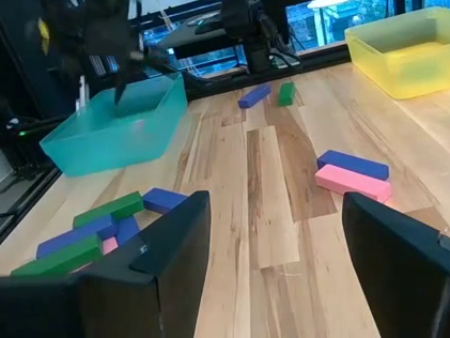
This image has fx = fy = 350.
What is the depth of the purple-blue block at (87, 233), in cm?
33.3
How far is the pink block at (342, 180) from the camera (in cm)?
35.0
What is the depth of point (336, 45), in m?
0.799
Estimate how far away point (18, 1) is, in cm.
247.1
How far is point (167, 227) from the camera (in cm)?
7.8
